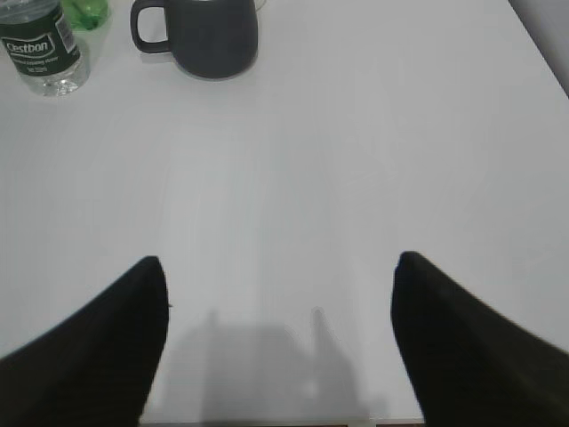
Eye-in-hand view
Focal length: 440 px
(1) which is nearer, the spot at pixel (427, 226) or the spot at pixel (136, 60)
Solution: The spot at pixel (427, 226)
(2) how far apart the spot at pixel (136, 60) and the spot at pixel (427, 226)
Solution: Approx. 323 mm
(3) Could you check which is nearer to the camera, the spot at pixel (412, 59) or the spot at pixel (44, 157)?
Solution: The spot at pixel (44, 157)
(4) I need the actual distance from the spot at pixel (311, 189) to the spot at pixel (476, 398), not the on-screen one.
Solution: Approx. 280 mm
(5) How far are the spot at pixel (44, 157) and the spot at pixel (354, 24) from each other?
Solution: Approx. 341 mm
(6) How far away does the spot at pixel (476, 398) sit from the point where this was shot?
Solution: Approx. 75 mm
(7) Which sits further from the lens, the spot at pixel (311, 189) or the spot at pixel (354, 24)?
Solution: The spot at pixel (354, 24)
